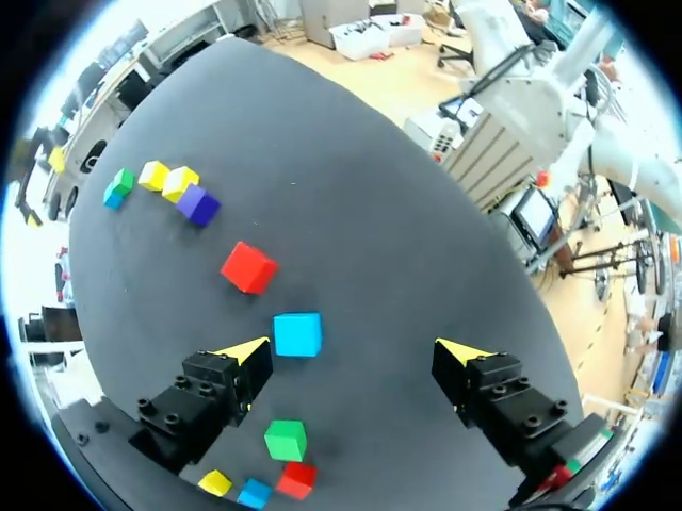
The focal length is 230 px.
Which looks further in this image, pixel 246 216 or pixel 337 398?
pixel 246 216

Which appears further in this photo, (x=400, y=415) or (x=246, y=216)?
(x=246, y=216)

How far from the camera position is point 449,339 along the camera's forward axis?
178mm

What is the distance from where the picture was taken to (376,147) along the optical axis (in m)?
0.207

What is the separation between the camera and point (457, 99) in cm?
69.2

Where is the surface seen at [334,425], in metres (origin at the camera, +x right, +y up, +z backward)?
(-0.016, -0.154, -0.167)

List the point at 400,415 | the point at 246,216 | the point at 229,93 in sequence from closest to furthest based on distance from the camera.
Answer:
1. the point at 400,415
2. the point at 246,216
3. the point at 229,93

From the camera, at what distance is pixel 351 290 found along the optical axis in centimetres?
18.7

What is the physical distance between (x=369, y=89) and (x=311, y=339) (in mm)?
1492

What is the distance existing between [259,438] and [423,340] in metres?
0.197

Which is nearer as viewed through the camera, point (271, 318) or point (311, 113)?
point (271, 318)

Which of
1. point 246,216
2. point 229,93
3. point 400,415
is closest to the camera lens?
point 400,415

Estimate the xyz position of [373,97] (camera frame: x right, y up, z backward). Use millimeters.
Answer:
(134, 995, -1101)

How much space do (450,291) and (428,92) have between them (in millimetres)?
1529

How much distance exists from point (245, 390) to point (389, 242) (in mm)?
158

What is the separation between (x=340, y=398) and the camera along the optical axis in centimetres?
17.2

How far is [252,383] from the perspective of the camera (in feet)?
0.261

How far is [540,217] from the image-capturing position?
0.607 metres

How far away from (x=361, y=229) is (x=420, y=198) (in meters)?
0.064

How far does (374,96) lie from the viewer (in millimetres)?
1102

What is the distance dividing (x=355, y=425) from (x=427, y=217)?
20.5cm

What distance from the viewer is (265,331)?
0.182m

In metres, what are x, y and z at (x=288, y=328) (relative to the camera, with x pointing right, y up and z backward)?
(-0.046, -0.049, -0.152)
